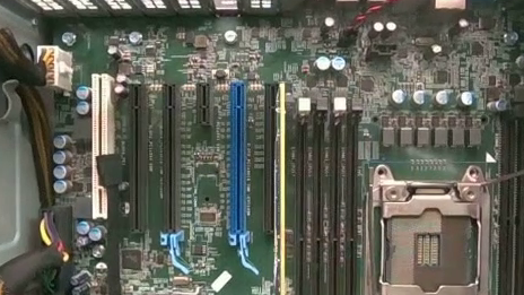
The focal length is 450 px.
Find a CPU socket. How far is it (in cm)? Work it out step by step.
Pixel: (429, 227)
Edge pixels: (364, 248), (489, 249)
Apparent span = √((489 − 364)² + (249 − 248)²) = 125 px
True span ≈ 7.7 cm
Depth = focal length × true span ÷ apparent span = 450 × 7.7 ÷ 125 = 27.7 cm
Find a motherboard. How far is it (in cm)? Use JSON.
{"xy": [314, 159], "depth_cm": 27.1}
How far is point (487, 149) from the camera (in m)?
0.27
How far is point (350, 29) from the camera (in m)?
0.25
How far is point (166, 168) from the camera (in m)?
0.27
